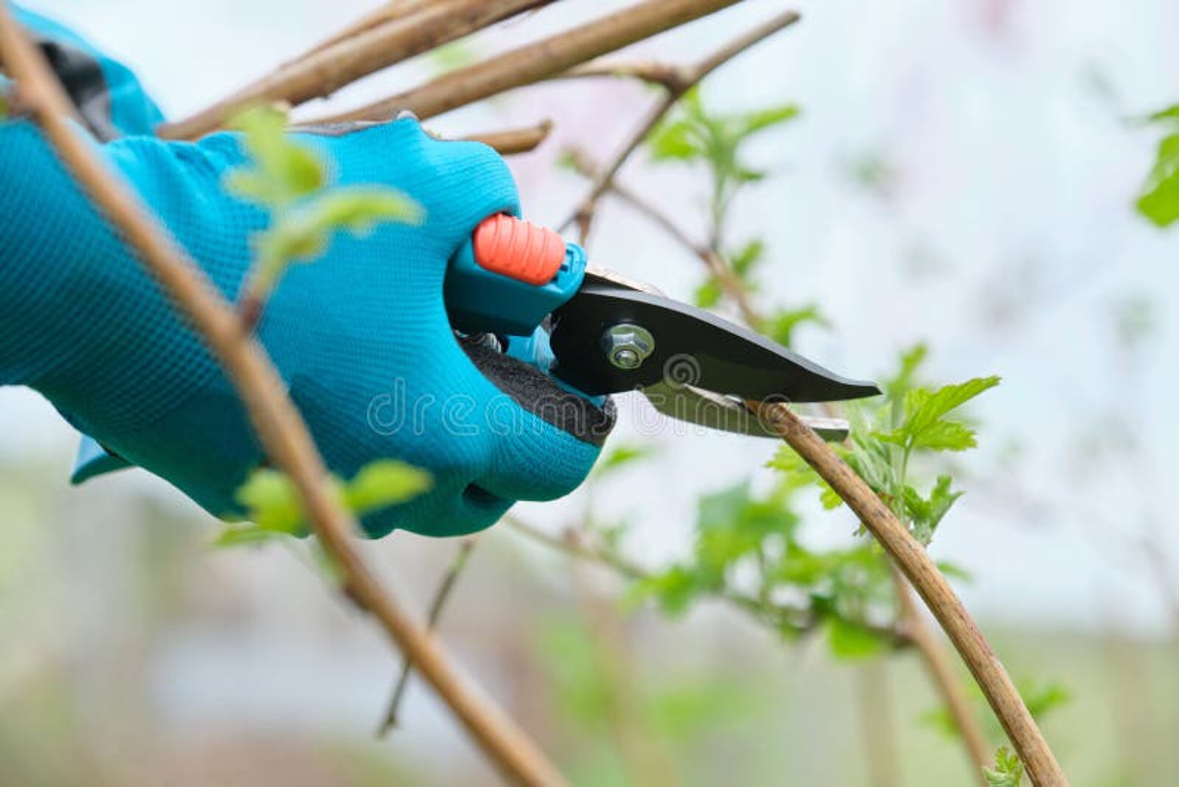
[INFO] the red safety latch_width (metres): 0.014
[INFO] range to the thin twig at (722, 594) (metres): 0.638
